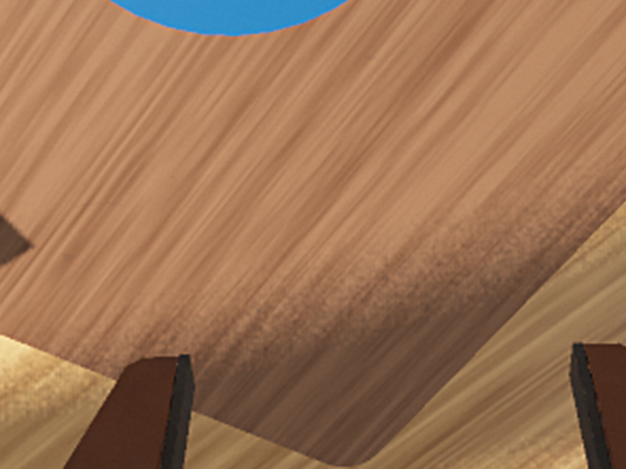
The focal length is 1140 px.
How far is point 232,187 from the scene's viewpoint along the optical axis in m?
0.37

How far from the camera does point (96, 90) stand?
34.2 centimetres

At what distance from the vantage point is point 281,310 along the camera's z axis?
0.41m

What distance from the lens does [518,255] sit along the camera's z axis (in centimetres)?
40.7

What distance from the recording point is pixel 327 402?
17.14 inches
